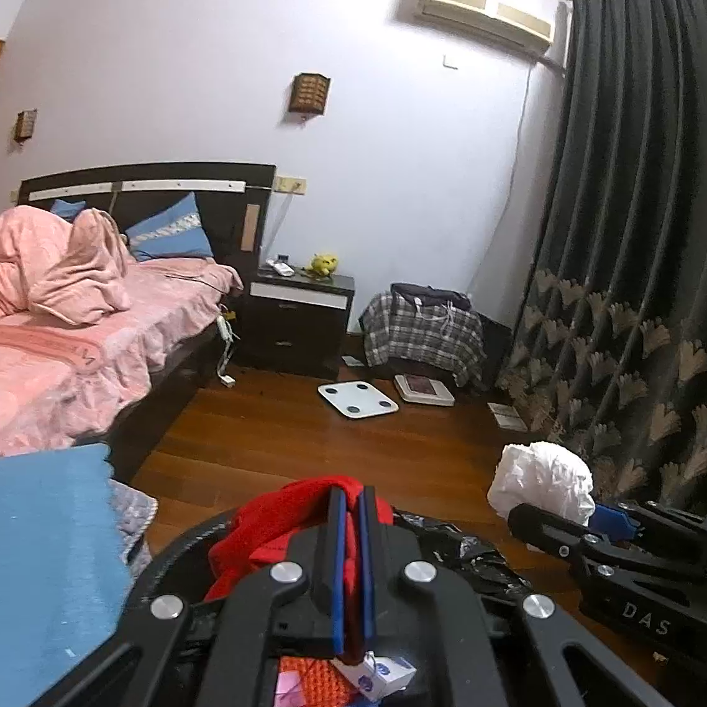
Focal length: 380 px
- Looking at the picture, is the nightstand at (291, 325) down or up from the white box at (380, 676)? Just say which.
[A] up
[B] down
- [A]
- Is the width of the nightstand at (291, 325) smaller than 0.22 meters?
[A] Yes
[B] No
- [B]
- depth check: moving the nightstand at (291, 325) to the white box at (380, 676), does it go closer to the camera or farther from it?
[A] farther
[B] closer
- [B]
